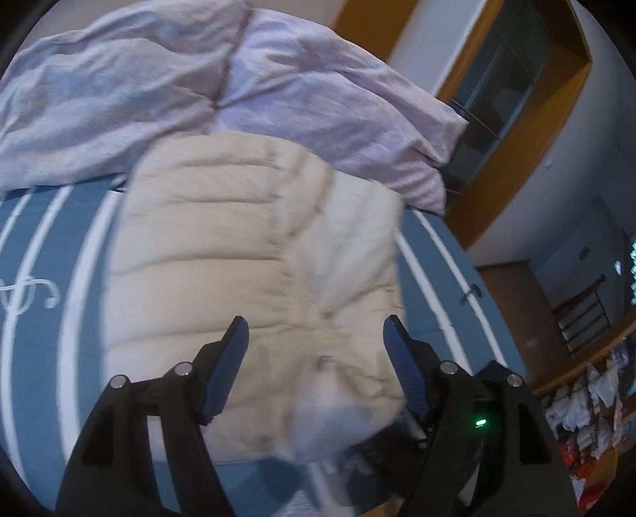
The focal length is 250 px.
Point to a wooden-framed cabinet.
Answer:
(517, 119)

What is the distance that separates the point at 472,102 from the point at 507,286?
2.083m

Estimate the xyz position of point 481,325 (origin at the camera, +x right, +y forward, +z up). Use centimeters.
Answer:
(32.1, 38.7, -12.9)

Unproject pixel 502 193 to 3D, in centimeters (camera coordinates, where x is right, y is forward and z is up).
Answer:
(113.7, 113.8, 40.0)

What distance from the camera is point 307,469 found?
17.0 cm

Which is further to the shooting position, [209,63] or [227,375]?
[209,63]

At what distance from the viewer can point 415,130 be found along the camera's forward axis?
1.407 ft

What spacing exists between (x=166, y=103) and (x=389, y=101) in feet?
1.346

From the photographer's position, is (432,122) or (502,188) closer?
(432,122)

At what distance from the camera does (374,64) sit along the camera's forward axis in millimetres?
348

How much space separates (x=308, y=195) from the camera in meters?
0.201

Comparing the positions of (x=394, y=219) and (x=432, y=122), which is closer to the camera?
(x=394, y=219)

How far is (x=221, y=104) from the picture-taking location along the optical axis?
356 mm

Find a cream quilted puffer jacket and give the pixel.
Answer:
(247, 271)

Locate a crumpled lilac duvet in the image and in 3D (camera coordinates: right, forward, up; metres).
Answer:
(199,92), at (-0.205, 0.317, 0.292)

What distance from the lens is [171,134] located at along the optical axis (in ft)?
1.057

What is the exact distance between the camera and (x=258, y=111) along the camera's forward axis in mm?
356

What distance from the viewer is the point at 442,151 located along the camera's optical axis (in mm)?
520

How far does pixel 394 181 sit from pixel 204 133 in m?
0.392

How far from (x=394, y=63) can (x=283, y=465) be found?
0.755 m
